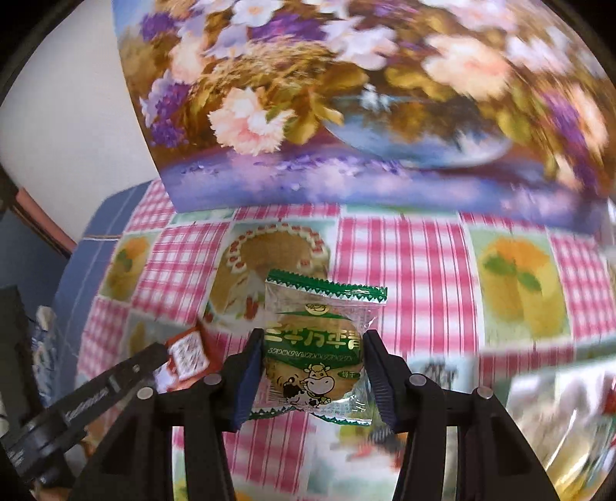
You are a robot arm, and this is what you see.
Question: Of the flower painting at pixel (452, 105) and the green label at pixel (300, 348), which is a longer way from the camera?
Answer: The flower painting

